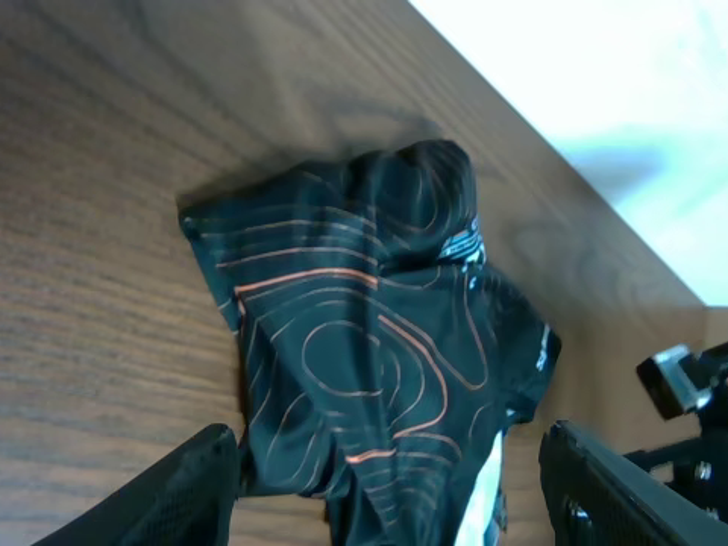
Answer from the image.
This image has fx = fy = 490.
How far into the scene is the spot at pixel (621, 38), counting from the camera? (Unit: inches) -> Depth: 12.0 inches.
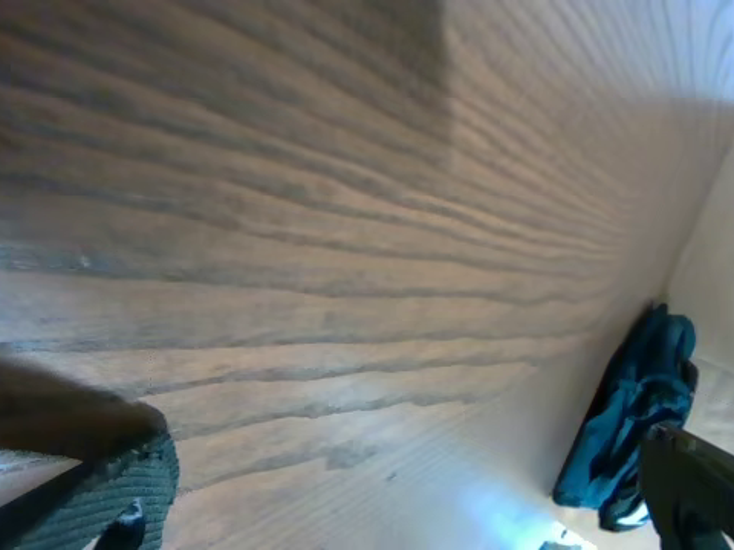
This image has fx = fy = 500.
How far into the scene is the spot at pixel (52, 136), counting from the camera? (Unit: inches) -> Depth: 2.6 inches.
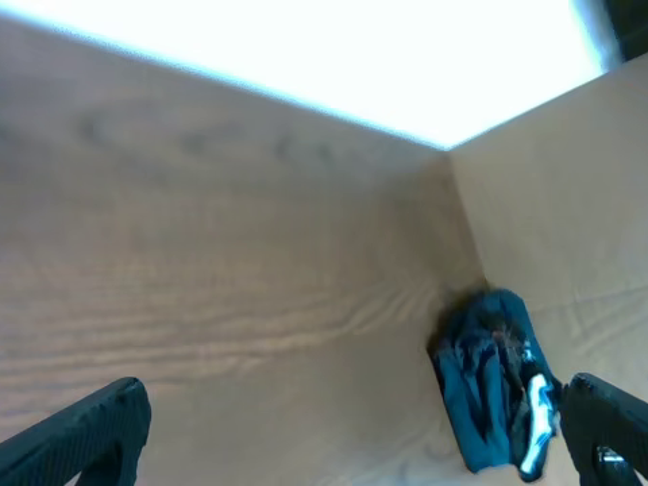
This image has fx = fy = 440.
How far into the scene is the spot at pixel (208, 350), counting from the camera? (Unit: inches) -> Depth: 17.1 inches.
